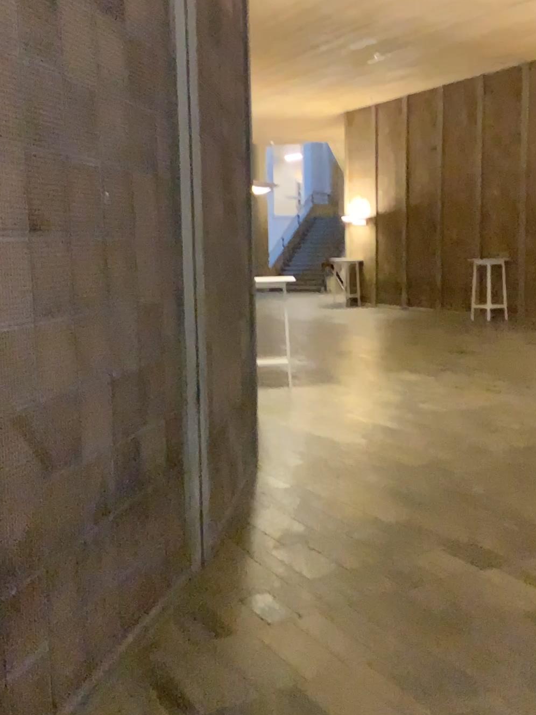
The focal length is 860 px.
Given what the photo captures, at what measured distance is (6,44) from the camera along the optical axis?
7.83ft

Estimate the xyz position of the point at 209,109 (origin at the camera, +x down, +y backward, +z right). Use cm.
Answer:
(-120, -416, -29)

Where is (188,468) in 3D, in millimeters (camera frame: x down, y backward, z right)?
(508, -3952, -363)

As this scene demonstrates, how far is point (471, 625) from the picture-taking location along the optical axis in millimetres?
3451

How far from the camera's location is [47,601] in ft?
8.87

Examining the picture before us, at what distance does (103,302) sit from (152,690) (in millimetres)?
1364

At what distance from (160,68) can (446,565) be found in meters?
2.61

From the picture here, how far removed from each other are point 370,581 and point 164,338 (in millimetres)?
1470

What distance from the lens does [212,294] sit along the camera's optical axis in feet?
14.0

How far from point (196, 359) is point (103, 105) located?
1.36 metres

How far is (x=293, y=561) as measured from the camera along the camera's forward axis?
4.22 m

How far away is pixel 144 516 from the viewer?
11.3 feet

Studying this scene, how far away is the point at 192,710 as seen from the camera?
2.88 m

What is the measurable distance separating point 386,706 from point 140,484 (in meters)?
1.24

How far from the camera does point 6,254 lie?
94.9 inches

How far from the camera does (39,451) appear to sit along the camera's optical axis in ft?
8.57

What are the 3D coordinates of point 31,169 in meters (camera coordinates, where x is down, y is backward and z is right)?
(-0.55, -2.54, -0.69)
